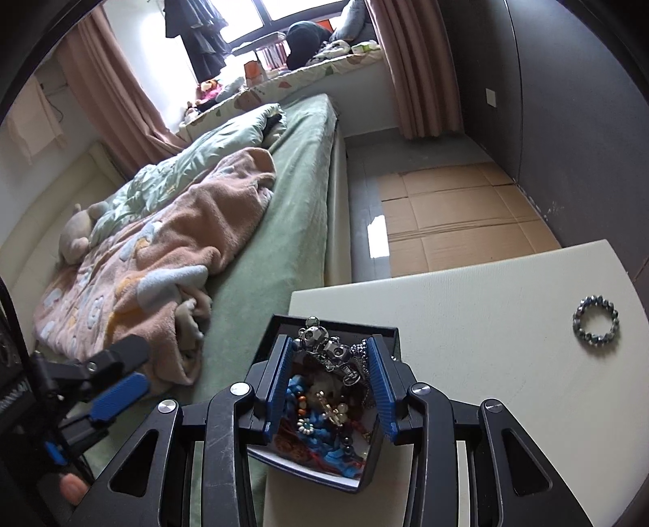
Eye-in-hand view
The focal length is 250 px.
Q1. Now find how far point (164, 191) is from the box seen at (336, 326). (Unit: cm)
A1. 83.6

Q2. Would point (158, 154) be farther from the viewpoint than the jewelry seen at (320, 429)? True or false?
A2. True.

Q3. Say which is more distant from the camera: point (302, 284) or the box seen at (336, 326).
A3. point (302, 284)

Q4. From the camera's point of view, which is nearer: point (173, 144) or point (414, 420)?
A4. point (414, 420)

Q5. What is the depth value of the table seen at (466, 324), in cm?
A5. 20.4

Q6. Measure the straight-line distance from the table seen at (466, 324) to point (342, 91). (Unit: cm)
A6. 155.8

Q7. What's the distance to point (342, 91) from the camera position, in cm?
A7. 120.8

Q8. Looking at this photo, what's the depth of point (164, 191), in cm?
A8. 69.2

